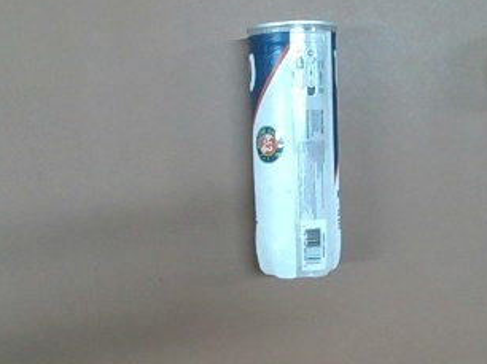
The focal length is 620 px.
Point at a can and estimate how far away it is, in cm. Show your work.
Pixel: (292, 54)
Opposite edges: (291, 21), (298, 277)
Apparent size = √((298 − 291)² + (277 − 21)²) = 256 px
Real size ≈ 20.5 cm
Distance = focal length × real size ÷ apparent size = 620 × 20.5 ÷ 256 = 49.6 cm
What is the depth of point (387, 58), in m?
0.552
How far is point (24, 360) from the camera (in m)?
0.608
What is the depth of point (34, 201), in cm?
57.4
